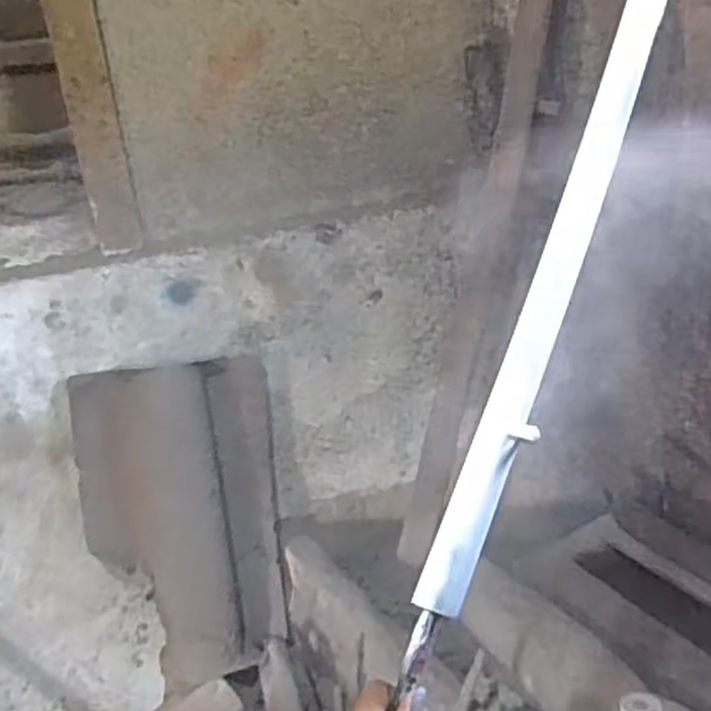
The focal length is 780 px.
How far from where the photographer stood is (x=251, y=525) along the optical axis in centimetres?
178.2

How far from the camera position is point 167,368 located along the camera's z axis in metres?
1.62

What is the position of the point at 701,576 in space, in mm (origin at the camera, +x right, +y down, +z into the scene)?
(768, 489, 1685)

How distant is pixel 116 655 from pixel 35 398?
25.22 inches

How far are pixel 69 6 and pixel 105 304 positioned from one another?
56.8 cm

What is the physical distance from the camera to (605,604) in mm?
1658

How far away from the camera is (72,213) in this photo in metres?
1.59

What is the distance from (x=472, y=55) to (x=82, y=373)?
3.890 feet

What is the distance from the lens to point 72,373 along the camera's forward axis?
1.61m

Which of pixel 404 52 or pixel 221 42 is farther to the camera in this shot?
pixel 404 52

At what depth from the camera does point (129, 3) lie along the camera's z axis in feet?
5.06

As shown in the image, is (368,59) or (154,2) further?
(368,59)

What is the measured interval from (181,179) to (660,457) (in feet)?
4.33

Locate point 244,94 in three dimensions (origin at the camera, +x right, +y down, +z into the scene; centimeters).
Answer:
(-23.0, -55.1, 166.3)

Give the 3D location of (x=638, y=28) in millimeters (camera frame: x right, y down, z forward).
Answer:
(192, -220, 519)

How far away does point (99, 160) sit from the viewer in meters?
1.57

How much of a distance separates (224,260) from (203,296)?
9.1 cm

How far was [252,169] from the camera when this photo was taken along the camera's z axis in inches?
67.20

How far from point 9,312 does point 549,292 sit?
1.32m

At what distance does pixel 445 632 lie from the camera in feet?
5.27

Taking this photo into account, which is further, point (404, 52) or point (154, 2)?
point (404, 52)
